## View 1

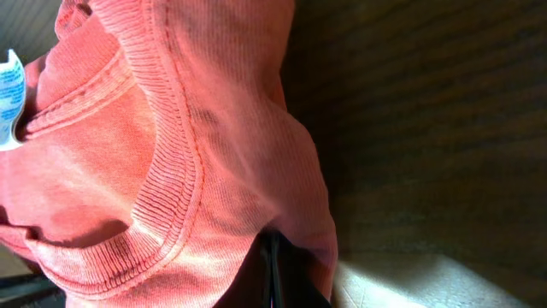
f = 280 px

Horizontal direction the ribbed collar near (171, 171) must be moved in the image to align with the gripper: right.
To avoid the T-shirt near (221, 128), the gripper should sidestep right.
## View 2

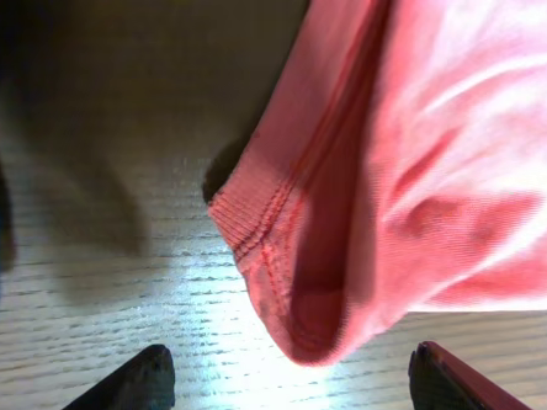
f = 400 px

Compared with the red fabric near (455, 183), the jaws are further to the left in the image.
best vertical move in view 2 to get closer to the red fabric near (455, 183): up
